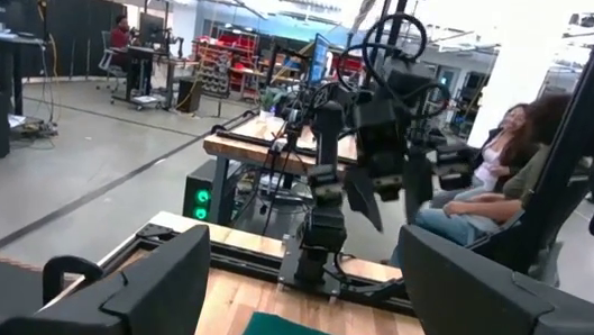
Prompt: For this image, is the camera closer to the table at pixel (227, 302) or not, when compared with the spot at pixel (230, 19)? Return JSON.
Response: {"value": true}

Prompt: How far back from the lens is the spot at pixel (573, 27) (feet)? Return JSON.
Response: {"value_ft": 15.3}

Prompt: Please tell me the depth of the spot at pixel (213, 11) as seen from the camera. Use feet. Return JSON.
Response: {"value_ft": 18.2}

Prompt: Length of the straight line joining the spot at pixel (288, 192) and the spot at pixel (469, 1) (feet)? Return JSON.
Response: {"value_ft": 12.8}

Prompt: In this picture, how far from the camera is the spot at pixel (469, 1) (feet)? Return JSON.
Response: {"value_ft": 16.3}

Prompt: For this image, determine the depth of the spot at pixel (209, 54). Use feet. Return JSON.
Response: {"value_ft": 18.2}

